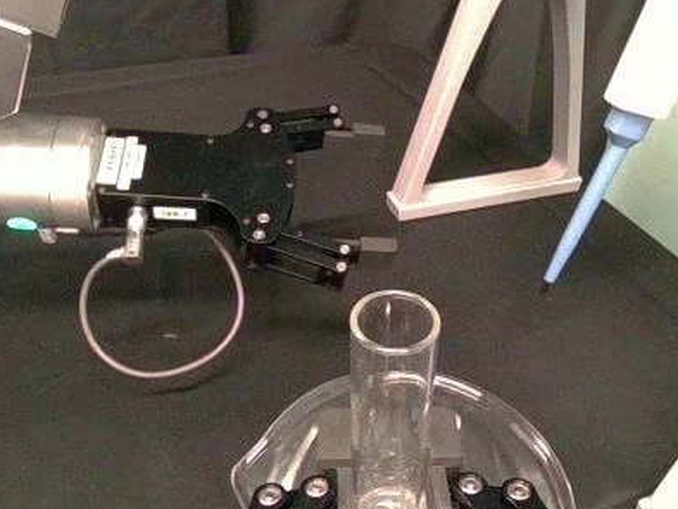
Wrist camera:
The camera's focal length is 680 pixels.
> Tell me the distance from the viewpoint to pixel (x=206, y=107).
It's roughly 0.652m from the lens.
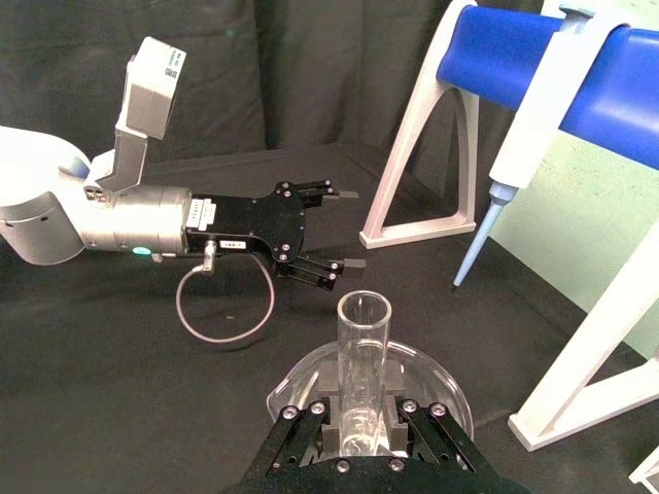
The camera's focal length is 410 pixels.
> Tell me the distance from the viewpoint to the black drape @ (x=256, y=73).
It's roughly 0.672m from the lens.
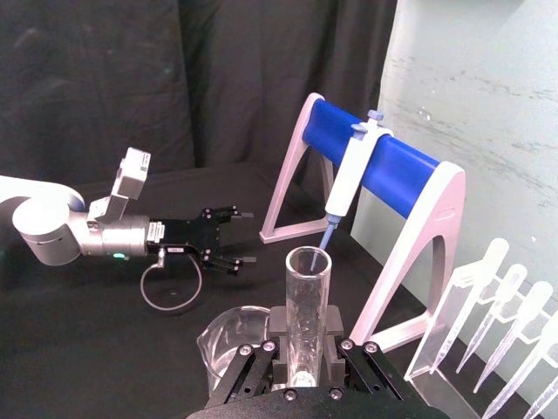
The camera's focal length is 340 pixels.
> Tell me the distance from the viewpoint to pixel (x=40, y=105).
It's roughly 0.685m from the lens.
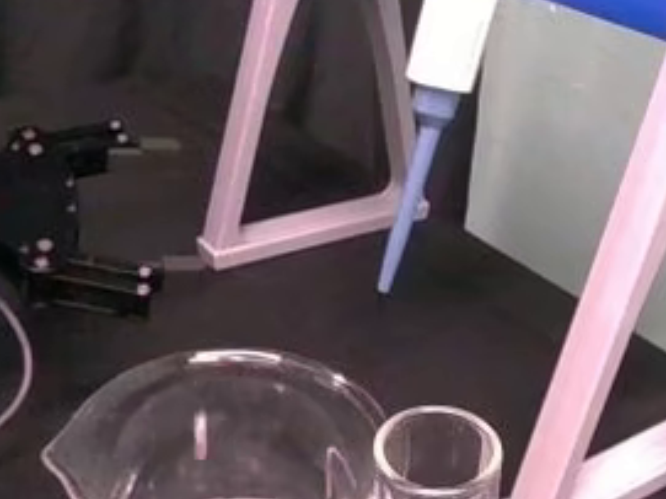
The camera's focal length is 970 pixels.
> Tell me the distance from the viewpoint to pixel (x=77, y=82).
It's roughly 0.872m from the lens.
